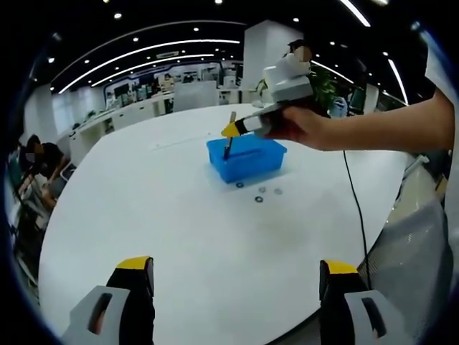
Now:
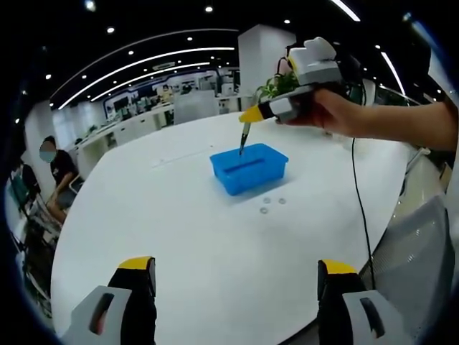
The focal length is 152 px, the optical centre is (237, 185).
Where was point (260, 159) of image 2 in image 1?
[257, 149]
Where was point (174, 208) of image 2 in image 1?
[166, 192]
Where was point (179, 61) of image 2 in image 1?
[183, 51]
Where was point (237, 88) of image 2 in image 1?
[238, 81]
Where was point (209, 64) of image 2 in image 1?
[213, 56]
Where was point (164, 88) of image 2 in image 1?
[166, 77]
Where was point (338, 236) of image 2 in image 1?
[334, 231]
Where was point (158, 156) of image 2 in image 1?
[154, 141]
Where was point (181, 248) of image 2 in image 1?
[170, 233]
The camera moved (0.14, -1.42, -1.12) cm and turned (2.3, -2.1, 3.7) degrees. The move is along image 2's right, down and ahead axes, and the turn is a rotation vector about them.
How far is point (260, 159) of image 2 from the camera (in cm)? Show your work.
Same point in image 1: (257, 149)
Lens distortion: small
Corrected for the turn = (257, 149) rotated by (-2.3, 2.1, -3.7) degrees = (260, 154)
Shift in y = 154 - 159 = -5 px, too small to triangulate
Depth by eye ≈ 45.5 cm
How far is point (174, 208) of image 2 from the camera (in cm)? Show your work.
Same point in image 1: (166, 192)
Lens distortion: too large to triangulate
Depth by eye ≈ 32.2 cm
